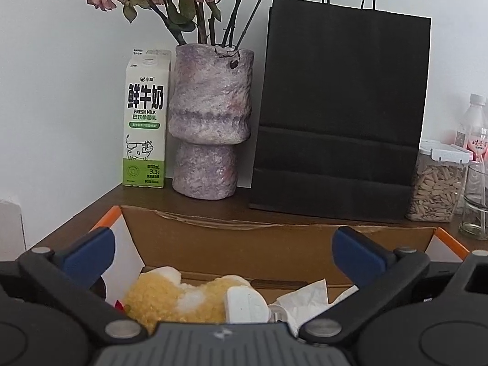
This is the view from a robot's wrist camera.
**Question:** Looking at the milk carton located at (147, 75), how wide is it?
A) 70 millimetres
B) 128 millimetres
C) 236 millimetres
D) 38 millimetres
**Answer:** A)

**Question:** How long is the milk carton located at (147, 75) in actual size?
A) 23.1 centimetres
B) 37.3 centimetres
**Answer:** A)

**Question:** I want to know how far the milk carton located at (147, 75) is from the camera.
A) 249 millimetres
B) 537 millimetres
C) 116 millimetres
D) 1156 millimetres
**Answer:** B)

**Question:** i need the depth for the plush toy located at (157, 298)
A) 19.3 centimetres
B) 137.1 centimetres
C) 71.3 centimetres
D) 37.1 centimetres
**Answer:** A)

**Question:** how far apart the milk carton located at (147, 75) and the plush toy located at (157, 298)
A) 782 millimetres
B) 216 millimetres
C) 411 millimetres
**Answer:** C)

